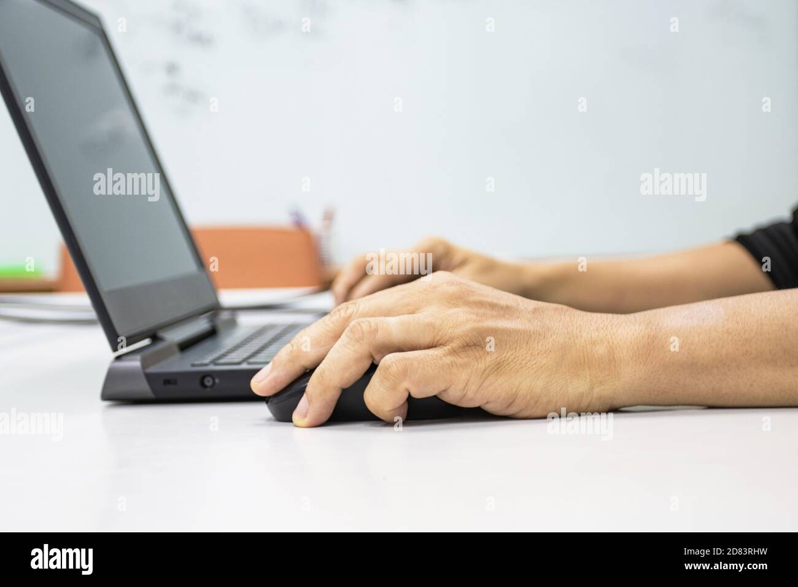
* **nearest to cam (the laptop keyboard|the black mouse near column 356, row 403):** black mouse
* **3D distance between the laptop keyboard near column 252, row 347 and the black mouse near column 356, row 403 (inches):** 5
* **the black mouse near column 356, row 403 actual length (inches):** 4
